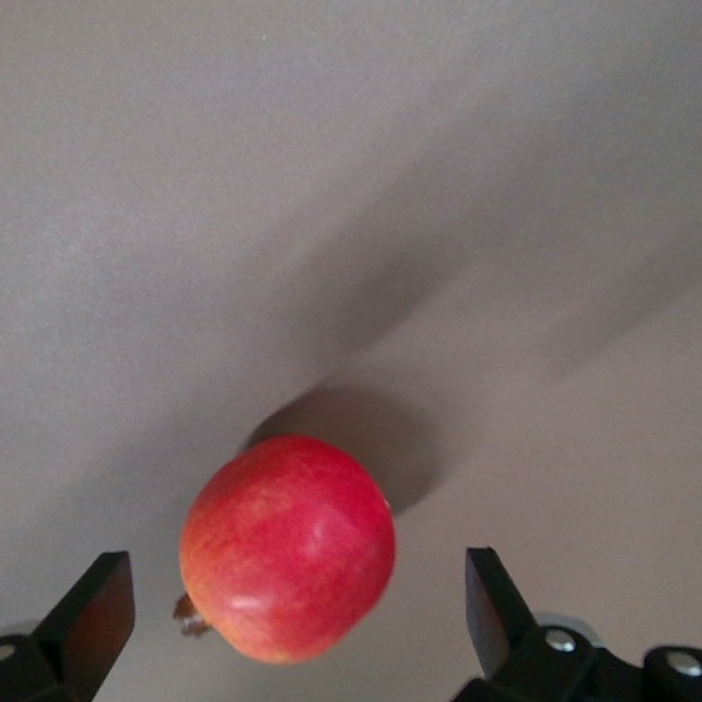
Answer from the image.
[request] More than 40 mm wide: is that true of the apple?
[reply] yep
